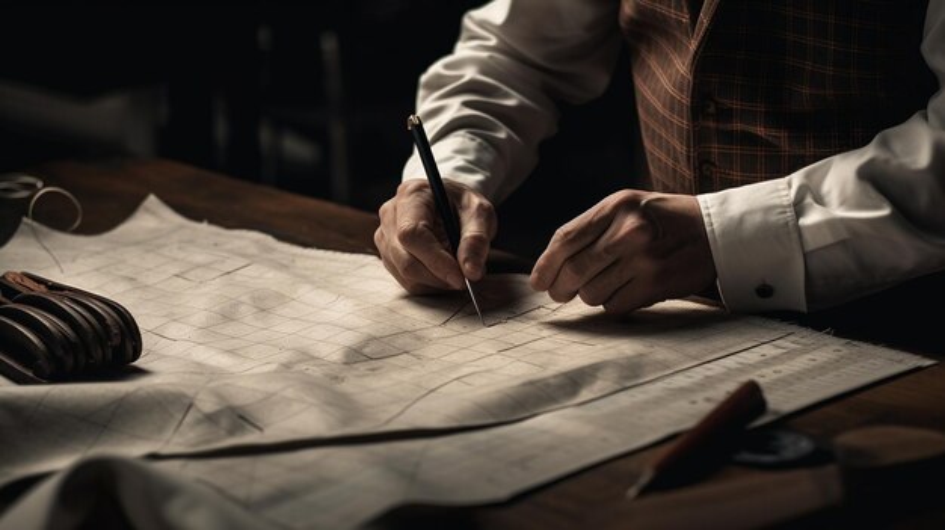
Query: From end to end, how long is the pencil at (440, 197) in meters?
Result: 0.16 meters
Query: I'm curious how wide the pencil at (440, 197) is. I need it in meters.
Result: 0.01 meters
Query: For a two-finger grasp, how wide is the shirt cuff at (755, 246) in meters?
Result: 0.06 meters
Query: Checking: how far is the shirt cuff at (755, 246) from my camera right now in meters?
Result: 1.28 meters
